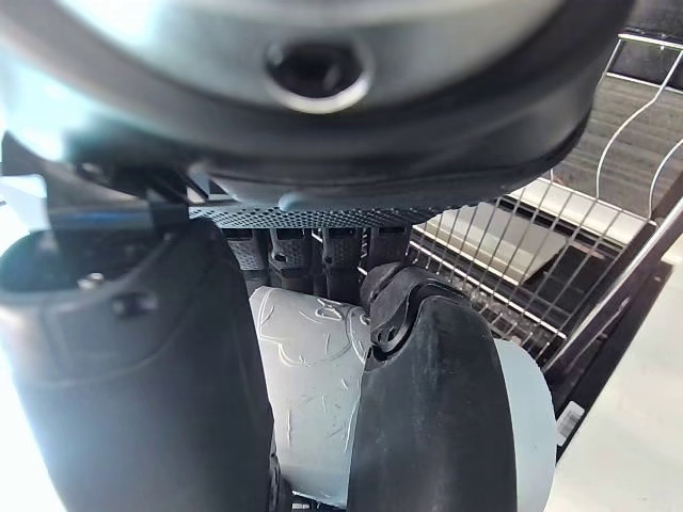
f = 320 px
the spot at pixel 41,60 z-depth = 4 cm
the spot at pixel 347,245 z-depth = 12 cm
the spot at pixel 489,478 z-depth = 6 cm
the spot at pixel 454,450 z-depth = 7 cm
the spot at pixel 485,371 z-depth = 8 cm
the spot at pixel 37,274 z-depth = 4 cm
